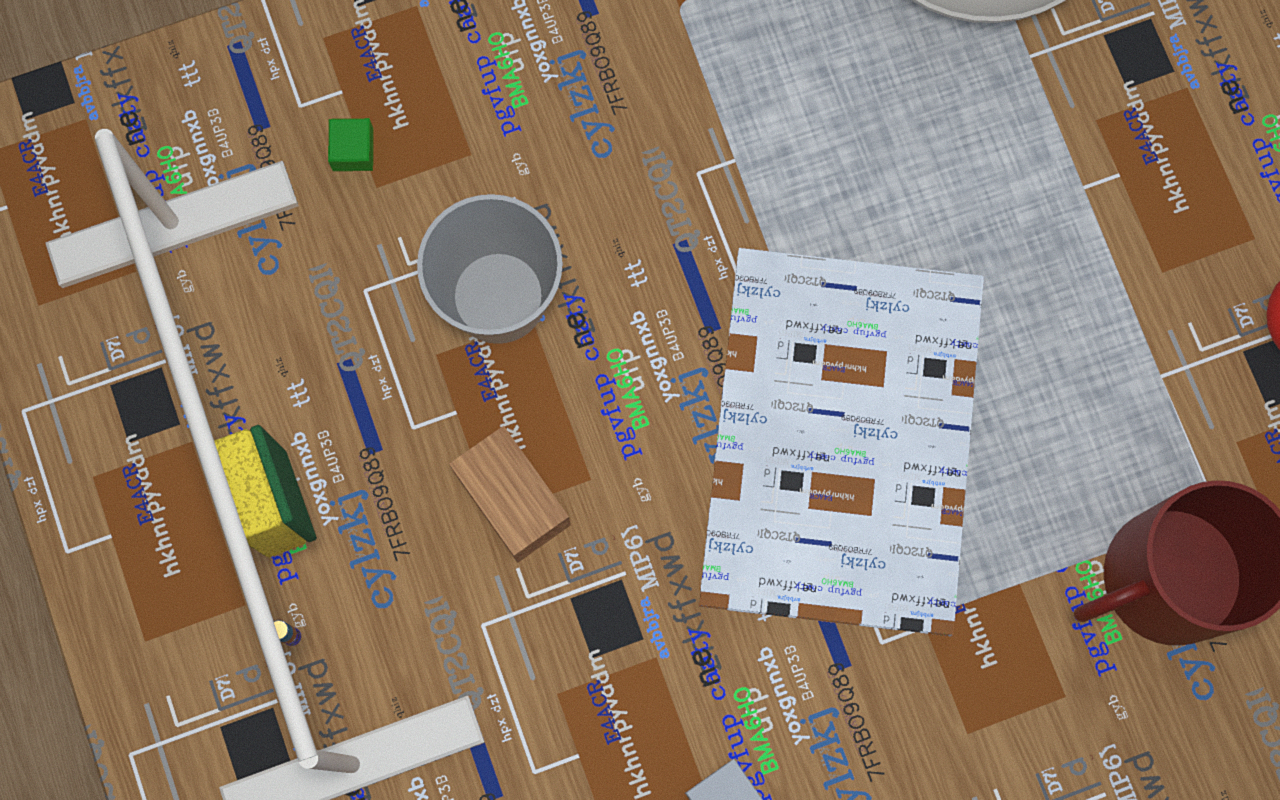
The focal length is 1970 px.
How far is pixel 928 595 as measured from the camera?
121.9cm

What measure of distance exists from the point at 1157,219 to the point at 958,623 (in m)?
0.296

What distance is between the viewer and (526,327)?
1207mm

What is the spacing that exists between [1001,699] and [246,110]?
0.616 m

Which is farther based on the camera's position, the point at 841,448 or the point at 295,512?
the point at 841,448

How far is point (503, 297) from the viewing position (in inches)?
49.80

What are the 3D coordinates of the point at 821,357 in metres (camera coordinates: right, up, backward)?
(0.115, 0.027, -1.249)

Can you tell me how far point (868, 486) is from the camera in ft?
4.044

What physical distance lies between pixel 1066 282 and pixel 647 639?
35.5 cm

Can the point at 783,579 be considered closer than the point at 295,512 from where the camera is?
No

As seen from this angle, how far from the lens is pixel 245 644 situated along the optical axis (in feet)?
4.015

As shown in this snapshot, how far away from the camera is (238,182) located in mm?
1271

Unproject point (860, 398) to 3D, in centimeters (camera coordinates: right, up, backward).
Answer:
(13.9, 0.1, -124.4)

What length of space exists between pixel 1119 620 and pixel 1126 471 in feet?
0.310

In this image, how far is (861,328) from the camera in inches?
49.33

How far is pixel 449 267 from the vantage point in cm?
124.4
